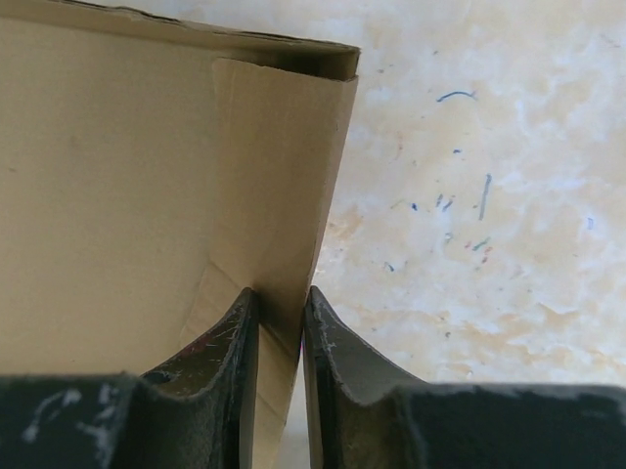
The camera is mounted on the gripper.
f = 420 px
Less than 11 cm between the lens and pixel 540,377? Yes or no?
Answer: No.
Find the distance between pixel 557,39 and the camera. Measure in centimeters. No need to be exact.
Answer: 22
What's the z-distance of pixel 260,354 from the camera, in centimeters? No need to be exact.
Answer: 15
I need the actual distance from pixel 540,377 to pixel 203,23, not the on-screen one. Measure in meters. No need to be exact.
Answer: 0.27
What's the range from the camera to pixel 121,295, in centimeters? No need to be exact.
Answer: 20
